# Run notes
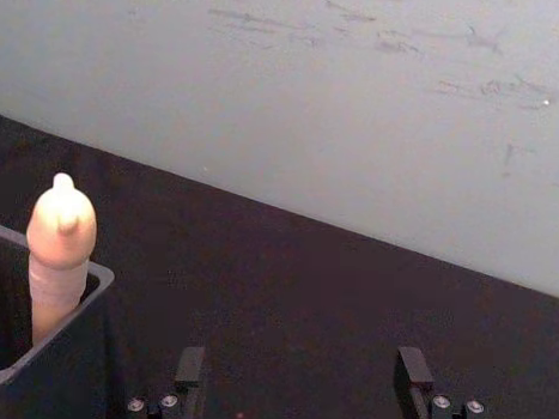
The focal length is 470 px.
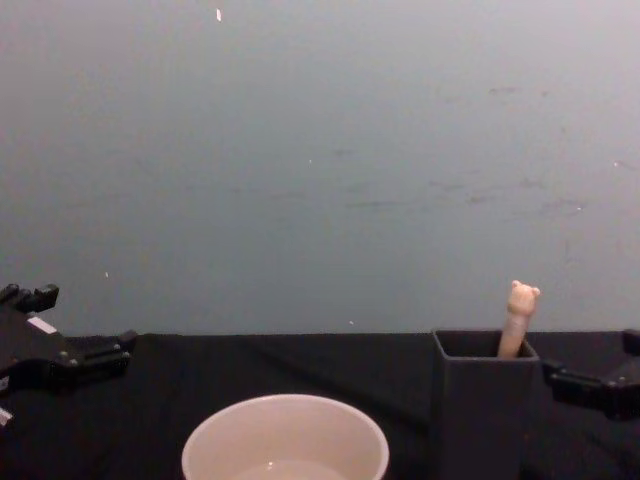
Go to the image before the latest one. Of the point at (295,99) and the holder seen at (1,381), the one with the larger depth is the point at (295,99).
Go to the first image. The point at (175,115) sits 45.0cm from the camera.
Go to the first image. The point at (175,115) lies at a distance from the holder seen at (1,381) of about 35.4cm.
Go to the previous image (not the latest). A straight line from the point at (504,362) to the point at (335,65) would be 25.5cm long.
